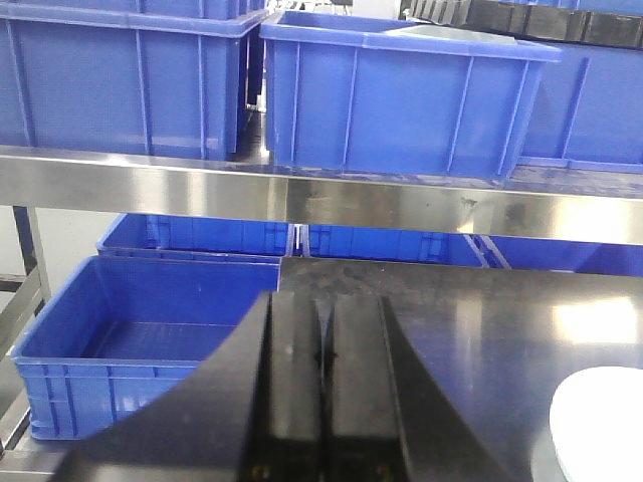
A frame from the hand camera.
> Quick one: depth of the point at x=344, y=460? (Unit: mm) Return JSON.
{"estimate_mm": 75}
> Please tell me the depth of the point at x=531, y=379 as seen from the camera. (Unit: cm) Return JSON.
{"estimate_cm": 43.4}
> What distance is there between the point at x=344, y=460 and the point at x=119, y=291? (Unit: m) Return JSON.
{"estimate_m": 1.099}
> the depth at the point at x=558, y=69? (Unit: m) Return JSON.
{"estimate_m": 0.681}
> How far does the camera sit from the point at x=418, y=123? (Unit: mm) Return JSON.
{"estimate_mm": 604}
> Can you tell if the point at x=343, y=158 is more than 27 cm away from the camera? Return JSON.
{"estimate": true}
